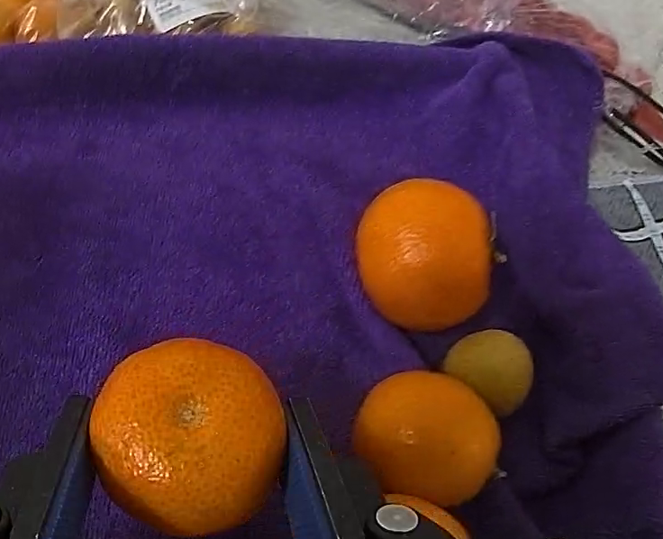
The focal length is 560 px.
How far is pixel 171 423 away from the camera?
0.306ft

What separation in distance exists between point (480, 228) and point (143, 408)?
9.7 cm

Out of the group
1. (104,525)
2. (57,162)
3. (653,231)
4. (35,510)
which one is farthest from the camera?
(653,231)

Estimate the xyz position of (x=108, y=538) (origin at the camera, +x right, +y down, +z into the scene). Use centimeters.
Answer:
(-5.0, 6.5, 11.4)

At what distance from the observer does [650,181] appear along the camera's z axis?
0.745 feet

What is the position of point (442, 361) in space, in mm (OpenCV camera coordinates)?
(32, 25, 152)

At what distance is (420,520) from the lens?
8.1 centimetres

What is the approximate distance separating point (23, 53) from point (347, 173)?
13.7 cm

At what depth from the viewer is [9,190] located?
0.580ft

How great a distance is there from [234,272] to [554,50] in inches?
6.78

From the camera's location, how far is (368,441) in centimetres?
12.4

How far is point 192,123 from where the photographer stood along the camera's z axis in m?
0.209

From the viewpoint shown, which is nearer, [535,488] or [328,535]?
[328,535]

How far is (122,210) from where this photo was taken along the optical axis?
0.178m

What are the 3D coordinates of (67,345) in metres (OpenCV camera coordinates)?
(-0.074, 0.022, 0.144)

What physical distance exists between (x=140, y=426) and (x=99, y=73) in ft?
0.523

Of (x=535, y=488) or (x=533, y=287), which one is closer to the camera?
(x=535, y=488)

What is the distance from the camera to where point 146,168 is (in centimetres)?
19.2

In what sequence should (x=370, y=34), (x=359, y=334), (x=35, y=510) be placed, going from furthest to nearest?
1. (x=370, y=34)
2. (x=359, y=334)
3. (x=35, y=510)

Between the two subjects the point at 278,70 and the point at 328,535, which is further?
the point at 278,70

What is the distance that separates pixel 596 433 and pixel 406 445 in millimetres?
57

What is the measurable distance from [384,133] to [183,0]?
111 millimetres

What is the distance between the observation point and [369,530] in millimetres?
78
